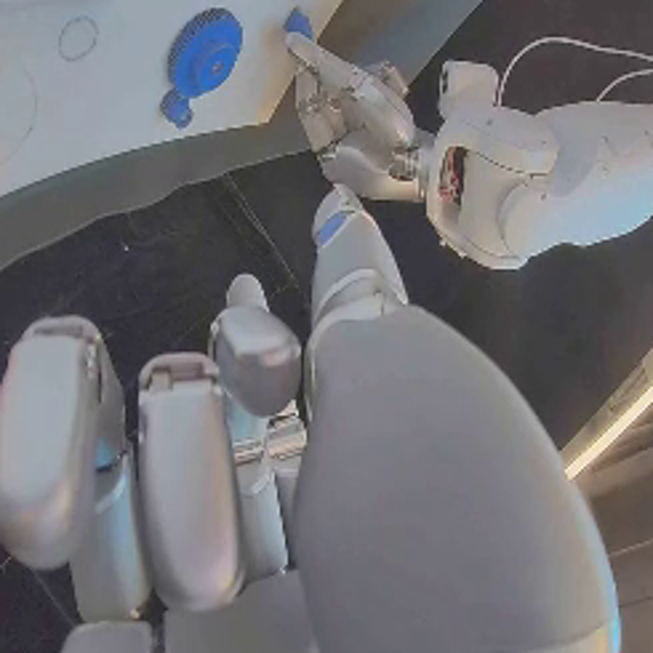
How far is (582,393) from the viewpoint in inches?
40.13

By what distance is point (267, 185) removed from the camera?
0.983 m

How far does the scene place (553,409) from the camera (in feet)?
3.453

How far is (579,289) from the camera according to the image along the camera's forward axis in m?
0.951

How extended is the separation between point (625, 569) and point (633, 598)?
219 mm

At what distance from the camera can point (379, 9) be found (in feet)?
1.202

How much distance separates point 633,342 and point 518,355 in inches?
17.33

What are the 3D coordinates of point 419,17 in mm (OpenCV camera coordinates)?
(132, -371, 453)

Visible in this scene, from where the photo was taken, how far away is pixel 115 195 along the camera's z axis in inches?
11.40

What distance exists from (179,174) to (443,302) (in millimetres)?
865

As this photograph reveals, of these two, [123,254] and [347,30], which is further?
[123,254]

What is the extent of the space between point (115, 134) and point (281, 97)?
0.206 meters

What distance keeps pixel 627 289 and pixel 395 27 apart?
1.026 m

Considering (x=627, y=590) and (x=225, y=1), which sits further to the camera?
(x=627, y=590)

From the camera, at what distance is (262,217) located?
1.006 metres

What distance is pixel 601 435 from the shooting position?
187.5 cm

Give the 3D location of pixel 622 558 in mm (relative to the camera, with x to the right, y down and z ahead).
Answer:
(2262, 1411, 1942)

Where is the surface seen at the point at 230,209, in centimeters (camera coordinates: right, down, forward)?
(-27.1, -26.5, 98.2)

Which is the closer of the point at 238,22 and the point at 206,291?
the point at 238,22

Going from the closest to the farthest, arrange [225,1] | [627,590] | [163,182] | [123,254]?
1. [225,1]
2. [163,182]
3. [123,254]
4. [627,590]

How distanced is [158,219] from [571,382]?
130.3cm

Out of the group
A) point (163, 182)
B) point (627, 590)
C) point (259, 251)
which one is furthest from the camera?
point (627, 590)

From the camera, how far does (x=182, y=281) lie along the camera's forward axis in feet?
2.828
